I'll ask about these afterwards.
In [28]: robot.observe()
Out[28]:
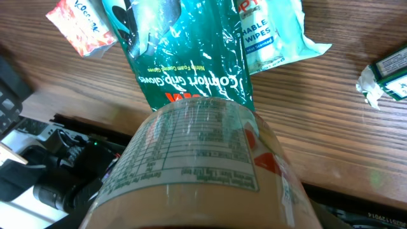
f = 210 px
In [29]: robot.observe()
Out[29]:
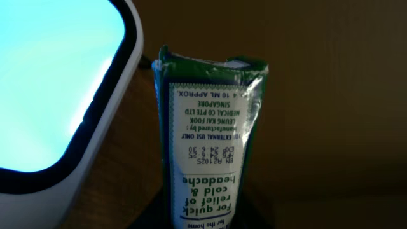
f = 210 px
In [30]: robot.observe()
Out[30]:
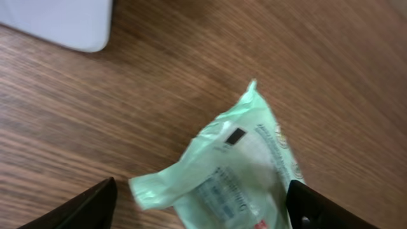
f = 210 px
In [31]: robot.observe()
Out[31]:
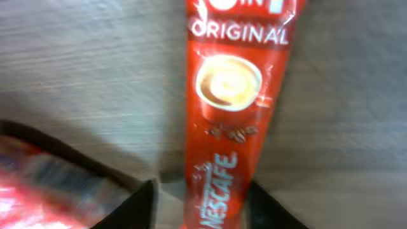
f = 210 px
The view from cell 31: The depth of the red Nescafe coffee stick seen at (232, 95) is 0.058 m.
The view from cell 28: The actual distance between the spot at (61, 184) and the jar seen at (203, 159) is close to 0.379 m.
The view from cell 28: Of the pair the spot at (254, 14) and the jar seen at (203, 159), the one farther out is the spot at (254, 14).
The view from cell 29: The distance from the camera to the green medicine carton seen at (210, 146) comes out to 0.062 m.
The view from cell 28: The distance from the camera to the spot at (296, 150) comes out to 0.278 m.
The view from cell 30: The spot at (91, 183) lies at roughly 0.101 m from the camera.
